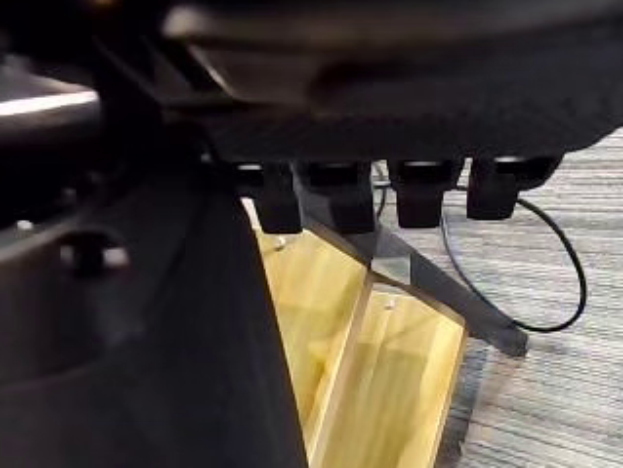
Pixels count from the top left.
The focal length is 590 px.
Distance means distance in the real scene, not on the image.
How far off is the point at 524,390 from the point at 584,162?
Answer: 0.258 m
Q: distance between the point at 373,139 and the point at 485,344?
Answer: 0.597 m
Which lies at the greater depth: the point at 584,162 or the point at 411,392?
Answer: the point at 584,162
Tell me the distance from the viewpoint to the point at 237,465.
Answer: 0.048 m
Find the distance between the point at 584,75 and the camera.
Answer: 0.048 m
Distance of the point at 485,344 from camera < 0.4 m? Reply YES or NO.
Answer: NO
